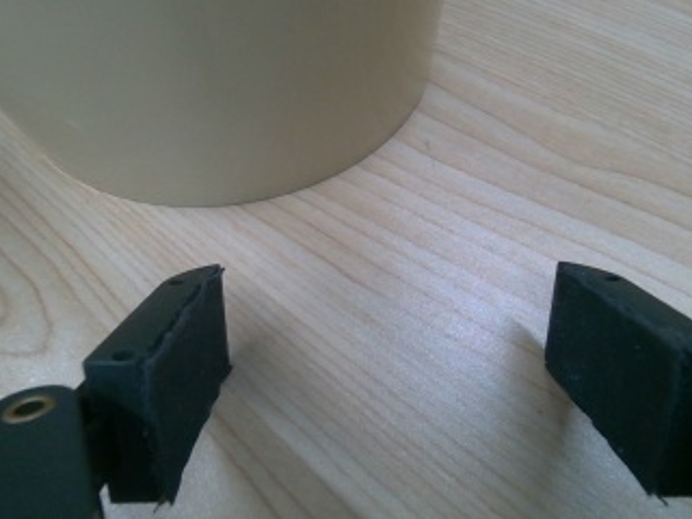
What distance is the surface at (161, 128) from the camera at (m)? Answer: 0.097 m
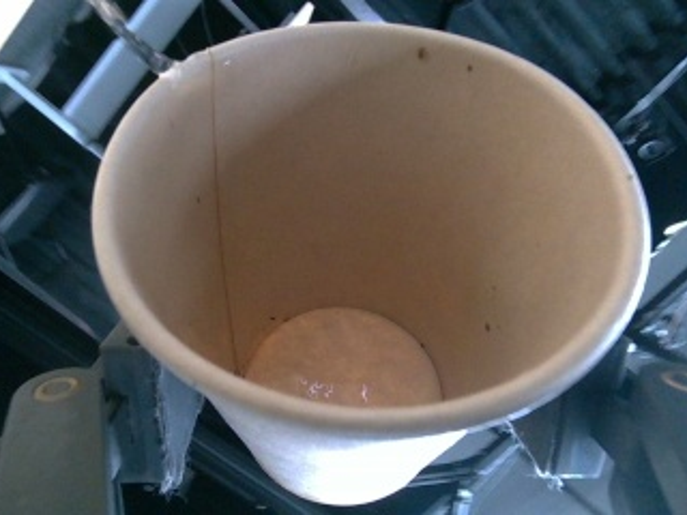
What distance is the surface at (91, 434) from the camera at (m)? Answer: 0.056 m
